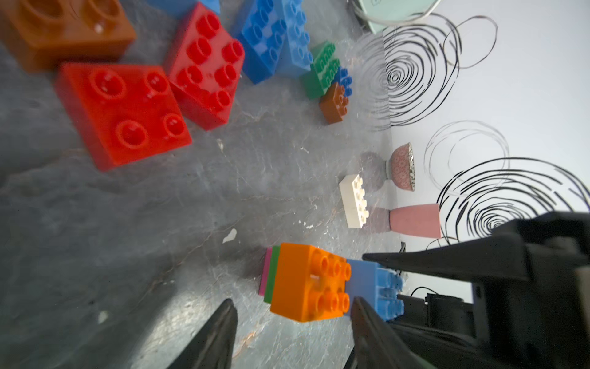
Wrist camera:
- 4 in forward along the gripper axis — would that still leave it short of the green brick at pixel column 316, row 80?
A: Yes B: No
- A
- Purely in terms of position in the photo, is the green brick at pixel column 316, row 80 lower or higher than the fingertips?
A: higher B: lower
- A
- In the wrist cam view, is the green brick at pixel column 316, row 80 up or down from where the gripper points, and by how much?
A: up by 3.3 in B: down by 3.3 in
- A
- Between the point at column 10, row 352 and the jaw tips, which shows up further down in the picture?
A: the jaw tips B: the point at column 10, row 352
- B
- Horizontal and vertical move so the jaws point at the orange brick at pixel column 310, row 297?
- Right by 0.3 in / up by 0.0 in
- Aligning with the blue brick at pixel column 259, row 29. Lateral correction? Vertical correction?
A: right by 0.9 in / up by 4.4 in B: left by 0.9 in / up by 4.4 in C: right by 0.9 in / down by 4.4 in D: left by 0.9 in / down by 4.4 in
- B
